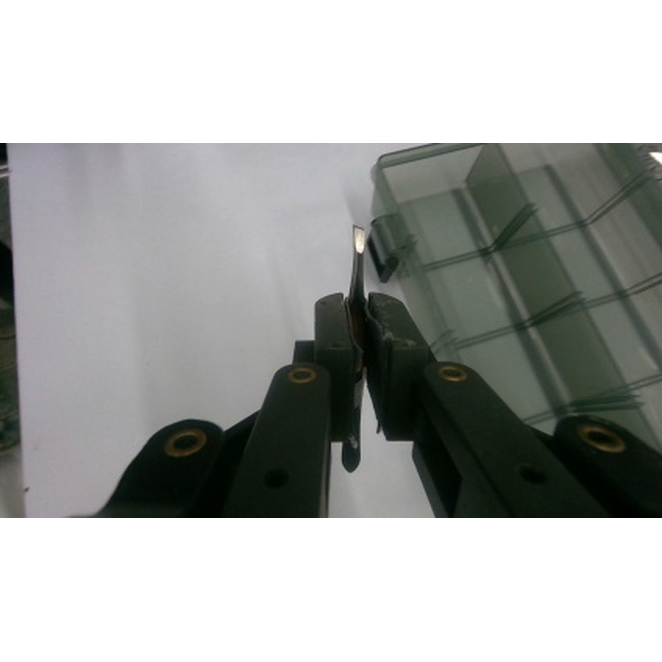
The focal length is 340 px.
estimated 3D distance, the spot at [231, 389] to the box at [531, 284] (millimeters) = 169
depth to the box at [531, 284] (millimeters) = 179
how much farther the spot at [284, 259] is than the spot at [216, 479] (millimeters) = 147
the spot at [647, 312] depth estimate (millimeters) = 187
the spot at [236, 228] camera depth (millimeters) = 208
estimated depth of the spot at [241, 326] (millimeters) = 192
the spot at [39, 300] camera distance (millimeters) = 197
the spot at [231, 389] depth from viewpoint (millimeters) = 182
